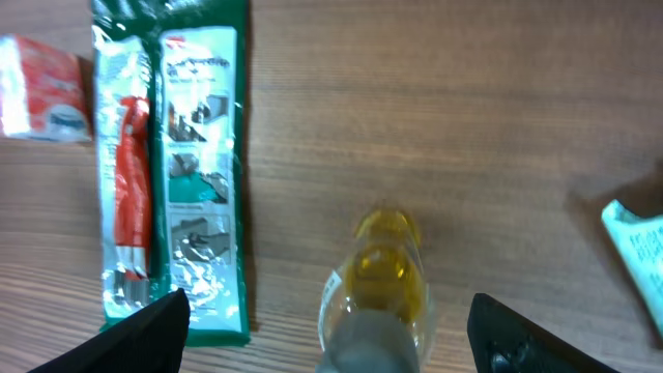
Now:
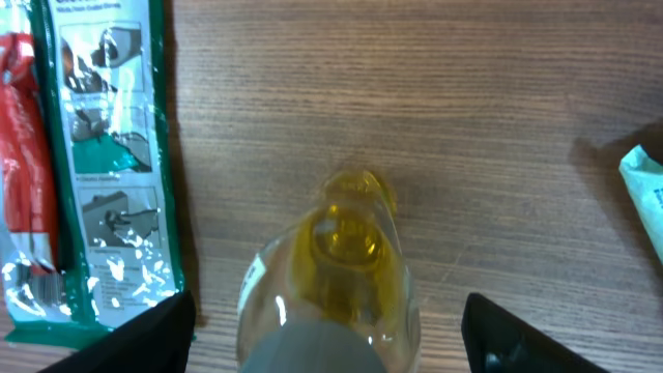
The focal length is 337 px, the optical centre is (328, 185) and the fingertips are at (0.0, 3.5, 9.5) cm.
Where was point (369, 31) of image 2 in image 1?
[402, 101]
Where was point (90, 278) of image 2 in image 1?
[171, 285]
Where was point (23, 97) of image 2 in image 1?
[137, 144]
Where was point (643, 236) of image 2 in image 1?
[627, 275]
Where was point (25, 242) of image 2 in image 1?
[126, 254]
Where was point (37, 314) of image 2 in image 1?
[126, 312]
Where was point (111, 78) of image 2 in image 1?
[203, 131]
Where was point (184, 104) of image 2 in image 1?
[254, 151]
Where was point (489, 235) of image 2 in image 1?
[497, 267]
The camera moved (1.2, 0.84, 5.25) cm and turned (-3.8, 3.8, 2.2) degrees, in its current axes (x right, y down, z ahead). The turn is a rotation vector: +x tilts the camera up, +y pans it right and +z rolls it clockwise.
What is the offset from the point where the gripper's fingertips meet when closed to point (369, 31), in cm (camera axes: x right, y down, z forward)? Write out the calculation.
Match in image 1: (402, 101)
Lens distortion: small
Without the rotation = (402, 101) rotated by (3.8, -3.8, -2.2) degrees = (376, 76)
Disparity in y = 76 - 31 = 45 px
Pixels from centre = 76 - 185 = -109 px
Depth = (focal length × move down - pixels from centre × move ahead) / disparity = (337 × 0.84 - (-109) × 5.25) / 45 = (283.08 - (-572.25)) / 45 = 855.33 / 45 = 19.0 cm
Right of the camera = (x - centre x) × depth / focal length = (369 - 328) × 19.0 / 337 = 2.3 cm
Down from the camera = (y - centre y) × depth / focal length = (31 - 185) × 19.0 / 337 = -8.7 cm
Offset = (right, down, depth) - fingertips = (2.3, -8.7, 19.0) - (0.0, 3.5, 9.5) = (2.3, -12.2, 9.5) cm
Between the fingers? no
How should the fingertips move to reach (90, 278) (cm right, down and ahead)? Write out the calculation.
Match in image 1: (171, 285)
Lens distortion: small
Without the rotation = (171, 285) rotated by (3.8, -3.8, -2.2) degrees = (150, 270)
Disparity in x = 150 - 90 = 60 px
Pixels from centre = 150 - 328 = -178 px
Depth = (focal length × move right - pixels from centre × move ahead) / disparity = (337 × 1.2 - (-178) × 5.25) / 60 = (404.4 - (-934.5)) / 60 = 1338.9 / 60 = 22.3 cm
Right of the camera ≈ -15.9 cm
Down from the camera ≈ 6.2 cm
Offset = (right, down, depth) - fingertips = (-15.9, 6.2, 22.3) - (0.0, 3.5, 9.5) = (-15.9, 2.7, 12.8) cm
Between the fingers? no
